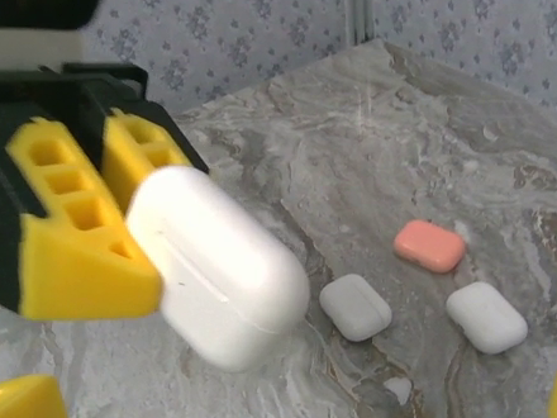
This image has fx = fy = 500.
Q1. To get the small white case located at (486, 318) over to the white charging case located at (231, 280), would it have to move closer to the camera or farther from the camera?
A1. closer

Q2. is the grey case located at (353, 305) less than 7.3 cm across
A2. yes

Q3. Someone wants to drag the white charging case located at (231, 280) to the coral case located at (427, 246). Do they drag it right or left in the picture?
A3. right

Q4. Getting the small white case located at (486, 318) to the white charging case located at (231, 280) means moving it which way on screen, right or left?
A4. left

